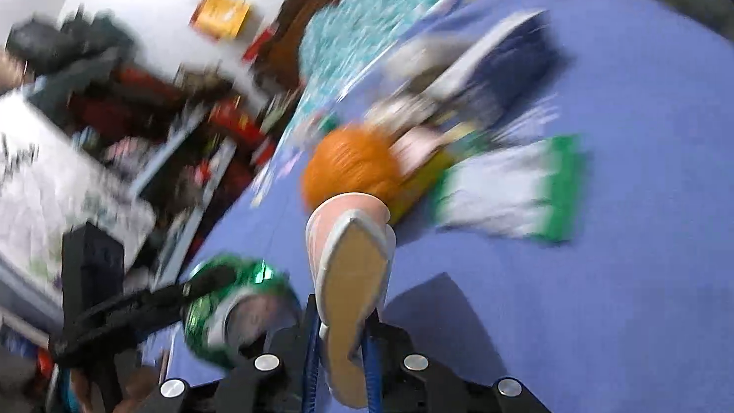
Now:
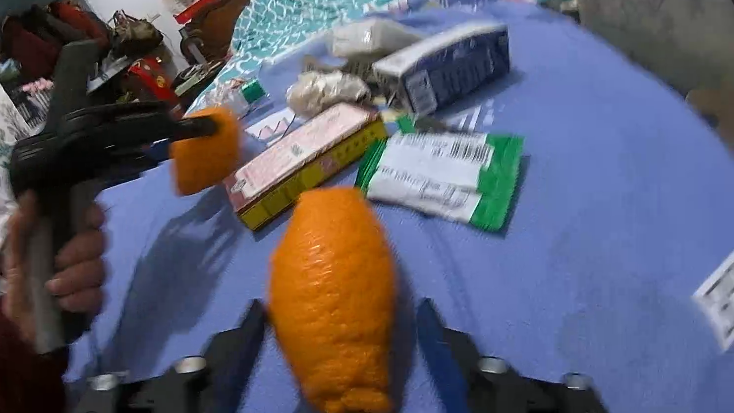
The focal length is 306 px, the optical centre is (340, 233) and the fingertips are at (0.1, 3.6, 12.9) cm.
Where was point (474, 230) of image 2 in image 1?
[542, 243]
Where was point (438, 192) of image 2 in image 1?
[510, 212]
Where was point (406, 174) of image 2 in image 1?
[480, 196]
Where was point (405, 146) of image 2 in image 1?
[476, 166]
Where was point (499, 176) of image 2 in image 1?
[563, 182]
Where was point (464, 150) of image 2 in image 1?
[529, 162]
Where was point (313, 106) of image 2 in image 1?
[389, 135]
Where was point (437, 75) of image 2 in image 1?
[494, 80]
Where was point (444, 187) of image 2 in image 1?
[515, 206]
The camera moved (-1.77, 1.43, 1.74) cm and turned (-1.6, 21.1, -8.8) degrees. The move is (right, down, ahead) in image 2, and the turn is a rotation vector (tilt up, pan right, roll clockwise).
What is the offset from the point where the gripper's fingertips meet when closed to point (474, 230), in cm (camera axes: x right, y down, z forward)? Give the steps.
Match in image 1: (542, 243)
Lens distortion: too large to triangulate
Estimated depth ≈ 14.3 cm
Right of the camera ≈ 6.7 cm
Down from the camera ≈ -0.2 cm
From the fingertips = (right, down, depth) − fingertips = (6.7, -0.2, 14.3) − (0.1, 3.6, 12.9) = (6.6, -3.8, 1.4) cm
Between the fingers? no
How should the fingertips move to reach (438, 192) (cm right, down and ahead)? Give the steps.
Match in image 1: (510, 212)
Lens distortion: too large to triangulate
Estimated depth ≈ 15.6 cm
Right of the camera ≈ 5.2 cm
Down from the camera ≈ -2.2 cm
From the fingertips = (right, down, depth) − fingertips = (5.2, -2.2, 15.6) − (0.1, 3.6, 12.9) = (5.1, -5.8, 2.7) cm
Between the fingers? no
